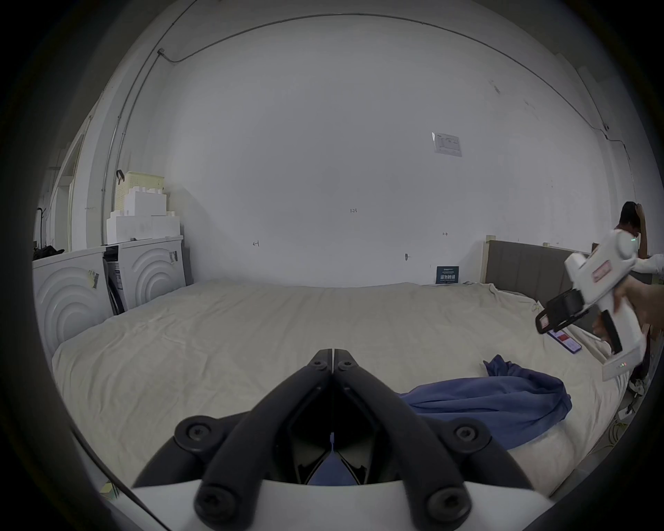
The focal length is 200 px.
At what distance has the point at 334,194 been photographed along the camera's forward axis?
1.160 metres

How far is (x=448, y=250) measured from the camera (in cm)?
115.8

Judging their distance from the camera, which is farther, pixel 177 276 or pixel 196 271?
pixel 196 271

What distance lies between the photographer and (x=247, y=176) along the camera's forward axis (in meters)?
1.174

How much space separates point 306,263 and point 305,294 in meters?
0.280

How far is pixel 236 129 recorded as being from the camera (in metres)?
1.113

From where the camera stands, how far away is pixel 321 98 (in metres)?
1.036

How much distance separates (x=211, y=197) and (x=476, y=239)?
1.924m

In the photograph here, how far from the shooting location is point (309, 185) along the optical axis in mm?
1161

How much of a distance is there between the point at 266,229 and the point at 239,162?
1.773ft

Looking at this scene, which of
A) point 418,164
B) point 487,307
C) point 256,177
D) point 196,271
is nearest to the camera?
point 487,307

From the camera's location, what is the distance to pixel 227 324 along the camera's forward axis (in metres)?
0.625

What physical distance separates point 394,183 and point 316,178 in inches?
19.25

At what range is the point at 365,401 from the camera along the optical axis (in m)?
0.063

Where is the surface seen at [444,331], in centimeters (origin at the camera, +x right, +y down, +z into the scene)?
(38.3, 22.2, 57.5)

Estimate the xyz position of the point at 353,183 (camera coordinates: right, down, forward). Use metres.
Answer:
(0.130, -0.510, 1.139)

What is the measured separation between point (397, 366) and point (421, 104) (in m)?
1.579

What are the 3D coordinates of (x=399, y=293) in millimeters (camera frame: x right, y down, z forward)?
(357, 145, 995)

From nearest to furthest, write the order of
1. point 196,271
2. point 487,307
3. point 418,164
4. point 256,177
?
point 487,307, point 418,164, point 256,177, point 196,271

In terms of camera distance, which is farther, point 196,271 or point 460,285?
point 196,271

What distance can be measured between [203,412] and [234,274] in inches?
45.67

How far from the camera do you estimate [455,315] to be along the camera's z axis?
0.676 m
